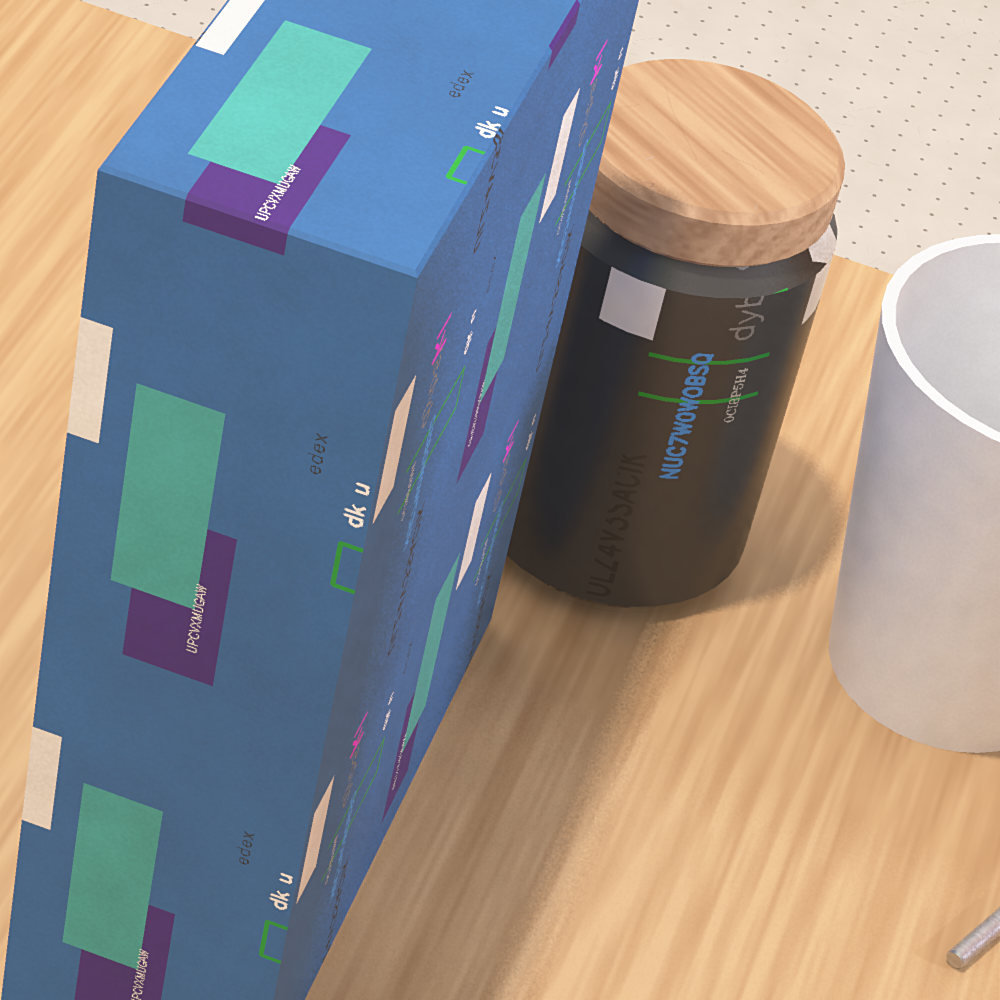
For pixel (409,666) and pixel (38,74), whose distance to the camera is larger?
Looks like pixel (38,74).
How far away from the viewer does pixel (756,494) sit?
It's roughly 78 cm from the lens.
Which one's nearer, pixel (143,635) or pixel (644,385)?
Pixel (143,635) is closer.
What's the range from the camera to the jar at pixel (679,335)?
73 cm from the camera.
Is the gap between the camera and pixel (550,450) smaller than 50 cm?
no
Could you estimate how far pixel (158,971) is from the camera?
Depth: 64 cm.
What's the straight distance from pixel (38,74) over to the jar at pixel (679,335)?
~26 cm
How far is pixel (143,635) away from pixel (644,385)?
I get 18 cm.
